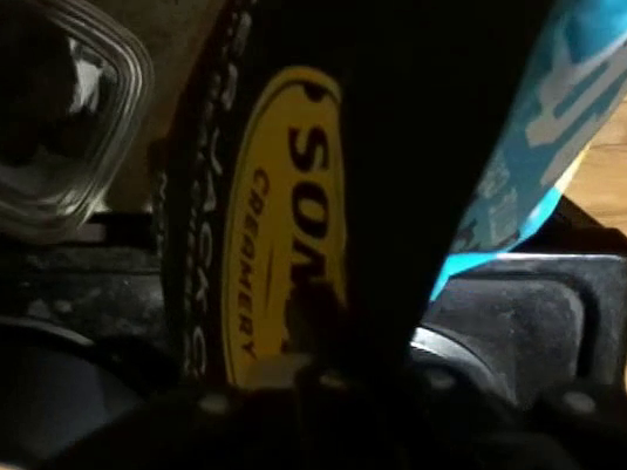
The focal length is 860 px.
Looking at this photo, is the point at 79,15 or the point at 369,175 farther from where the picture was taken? The point at 79,15
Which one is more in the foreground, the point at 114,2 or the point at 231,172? The point at 231,172
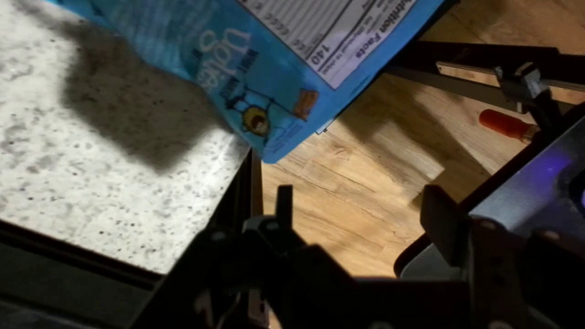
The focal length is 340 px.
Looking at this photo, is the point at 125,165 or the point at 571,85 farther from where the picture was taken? The point at 571,85
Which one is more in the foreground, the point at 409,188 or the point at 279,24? The point at 279,24
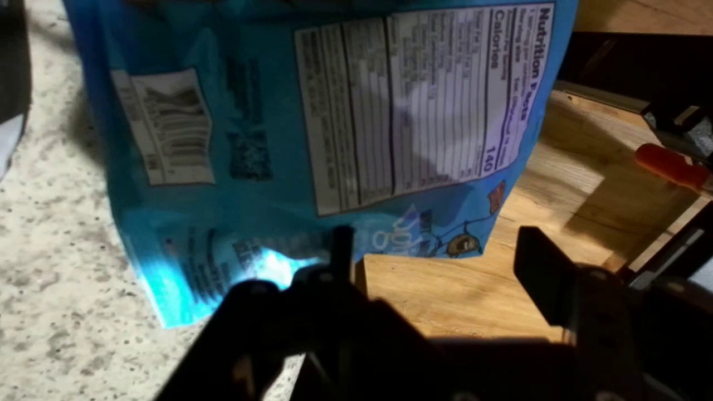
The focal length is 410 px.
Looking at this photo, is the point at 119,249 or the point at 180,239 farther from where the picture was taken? The point at 119,249
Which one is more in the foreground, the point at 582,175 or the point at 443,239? The point at 443,239
